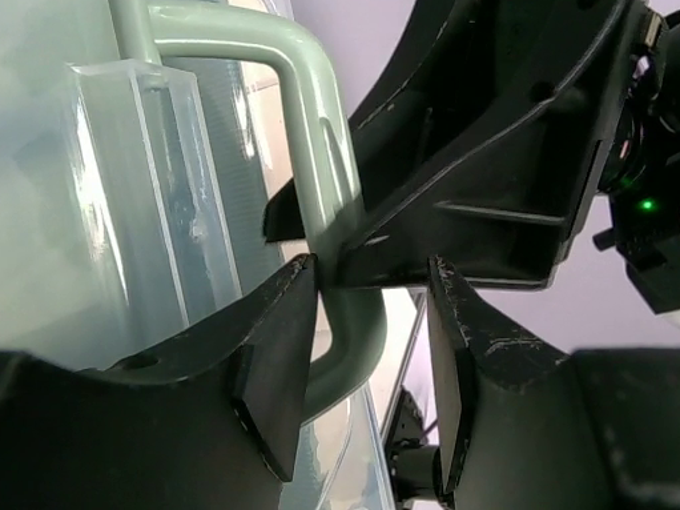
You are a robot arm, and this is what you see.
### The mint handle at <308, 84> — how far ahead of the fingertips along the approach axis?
Projected onto the approach axis, the distance from the fingertips to the mint handle at <308, 84> comes to 0.035 metres.

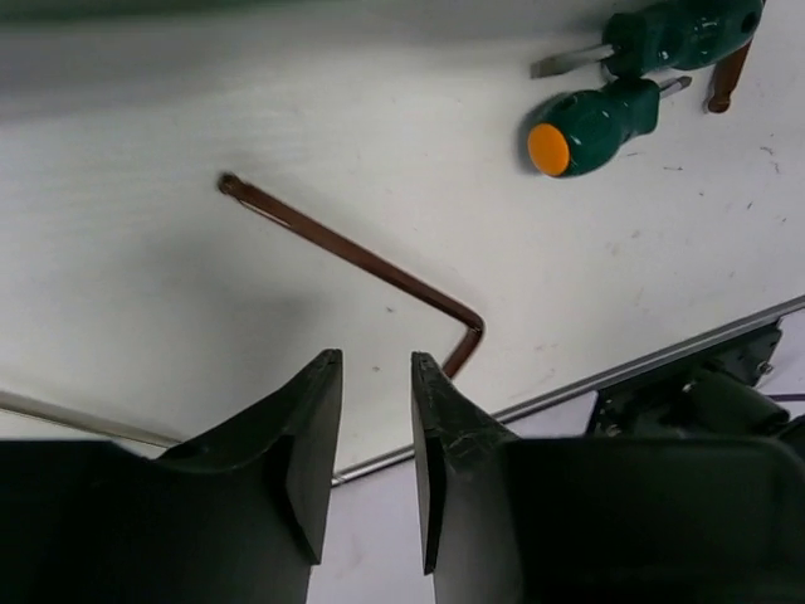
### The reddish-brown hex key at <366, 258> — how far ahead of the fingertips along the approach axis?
Projected onto the approach axis, the distance from the fingertips to the reddish-brown hex key at <366, 258> comes to 0.072 metres.

